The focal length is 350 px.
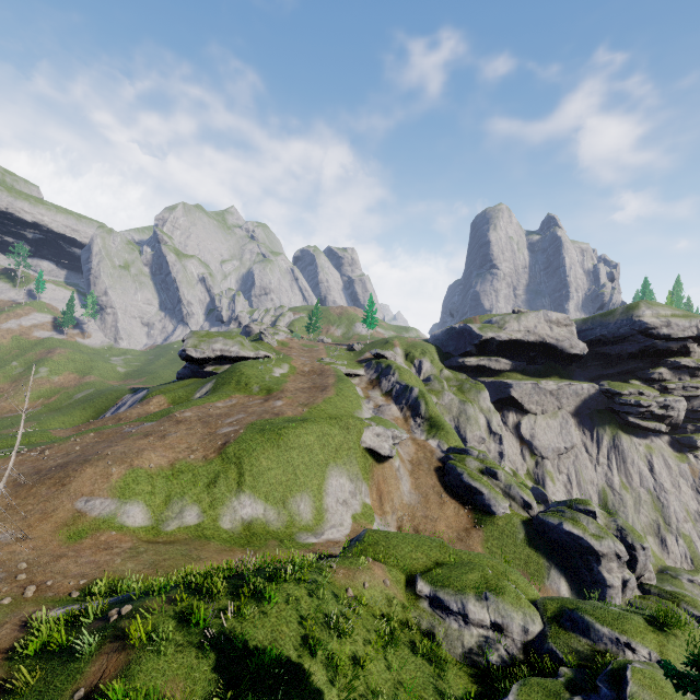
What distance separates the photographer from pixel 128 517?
20.2 m

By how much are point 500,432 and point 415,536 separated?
121ft

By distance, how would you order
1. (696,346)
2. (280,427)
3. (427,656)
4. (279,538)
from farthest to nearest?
(696,346)
(280,427)
(279,538)
(427,656)

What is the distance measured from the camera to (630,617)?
14.0 meters

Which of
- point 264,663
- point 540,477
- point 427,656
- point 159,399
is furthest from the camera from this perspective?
point 540,477

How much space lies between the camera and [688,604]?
75.8ft

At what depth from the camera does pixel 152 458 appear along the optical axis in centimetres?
2403

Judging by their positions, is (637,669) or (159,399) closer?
(637,669)

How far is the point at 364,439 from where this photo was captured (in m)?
30.4

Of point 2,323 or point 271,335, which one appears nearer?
point 271,335

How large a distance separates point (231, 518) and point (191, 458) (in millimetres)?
5568

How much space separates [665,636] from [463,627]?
294 inches

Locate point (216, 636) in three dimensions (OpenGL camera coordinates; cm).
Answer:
(-383, -817, -999)

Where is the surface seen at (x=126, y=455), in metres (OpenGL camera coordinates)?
(-15.07, -7.11, -23.58)

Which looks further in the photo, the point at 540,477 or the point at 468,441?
the point at 540,477

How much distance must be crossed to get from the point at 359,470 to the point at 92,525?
17.9m

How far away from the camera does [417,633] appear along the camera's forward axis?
48.0 feet

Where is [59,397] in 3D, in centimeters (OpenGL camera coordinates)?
(-5287, -866, -6372)

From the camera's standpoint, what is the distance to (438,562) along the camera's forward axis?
17547mm

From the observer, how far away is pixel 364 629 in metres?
12.9

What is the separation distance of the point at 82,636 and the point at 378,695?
9.26 meters

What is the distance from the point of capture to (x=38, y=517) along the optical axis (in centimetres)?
1875

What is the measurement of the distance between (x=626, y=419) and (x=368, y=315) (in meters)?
48.3
